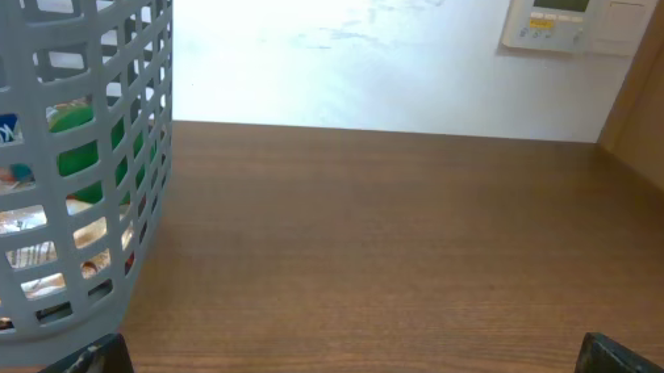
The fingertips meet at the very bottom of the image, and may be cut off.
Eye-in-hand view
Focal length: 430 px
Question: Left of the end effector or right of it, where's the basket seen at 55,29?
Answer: Left

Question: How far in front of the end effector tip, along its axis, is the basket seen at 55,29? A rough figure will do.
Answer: ~0.11 meters

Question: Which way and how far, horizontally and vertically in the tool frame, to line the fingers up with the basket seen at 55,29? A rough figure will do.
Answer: 0.12 meters to the left, 0.06 meters up

